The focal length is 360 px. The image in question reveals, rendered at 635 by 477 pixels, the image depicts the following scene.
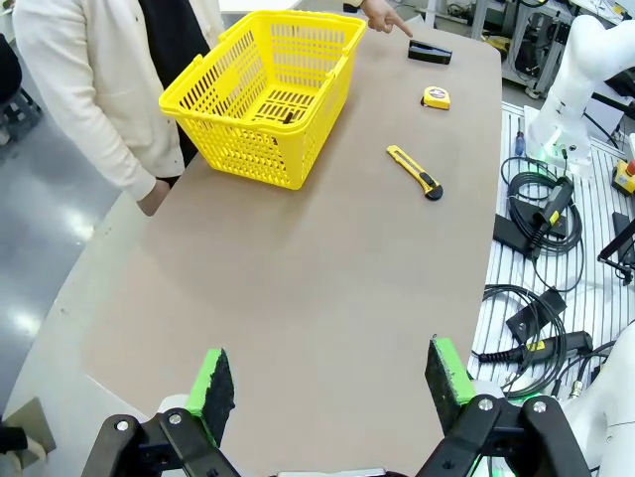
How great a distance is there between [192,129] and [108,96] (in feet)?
0.72

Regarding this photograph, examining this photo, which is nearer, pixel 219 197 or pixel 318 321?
pixel 318 321

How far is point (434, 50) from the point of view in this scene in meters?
0.81

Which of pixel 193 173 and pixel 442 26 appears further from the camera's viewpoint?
pixel 442 26

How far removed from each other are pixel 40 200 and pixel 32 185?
0.23m

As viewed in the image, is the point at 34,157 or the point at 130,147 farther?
the point at 34,157

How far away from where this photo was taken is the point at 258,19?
650mm

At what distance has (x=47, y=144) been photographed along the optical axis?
2.20 m

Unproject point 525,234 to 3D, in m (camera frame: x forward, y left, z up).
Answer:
(0.718, -0.475, 0.018)

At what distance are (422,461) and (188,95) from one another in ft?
2.23

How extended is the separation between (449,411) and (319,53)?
734 mm

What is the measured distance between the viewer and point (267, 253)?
584mm

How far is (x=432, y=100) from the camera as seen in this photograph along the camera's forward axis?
72.5 cm

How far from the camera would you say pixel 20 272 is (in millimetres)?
1627

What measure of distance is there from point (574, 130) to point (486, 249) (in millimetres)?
548

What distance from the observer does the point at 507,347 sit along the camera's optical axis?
61.6 cm

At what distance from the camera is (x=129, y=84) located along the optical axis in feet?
1.88

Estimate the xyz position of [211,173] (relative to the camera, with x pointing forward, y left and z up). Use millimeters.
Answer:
(673, 202, 133)

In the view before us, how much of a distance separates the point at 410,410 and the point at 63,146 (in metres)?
2.80

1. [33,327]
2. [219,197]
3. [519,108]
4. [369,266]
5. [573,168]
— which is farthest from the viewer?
[33,327]

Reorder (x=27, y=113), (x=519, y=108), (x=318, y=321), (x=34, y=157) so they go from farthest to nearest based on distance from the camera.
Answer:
(x=27, y=113) > (x=34, y=157) > (x=519, y=108) > (x=318, y=321)

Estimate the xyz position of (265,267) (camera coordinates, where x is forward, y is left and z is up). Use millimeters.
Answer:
(571, 80, -41)

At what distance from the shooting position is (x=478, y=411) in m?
0.09
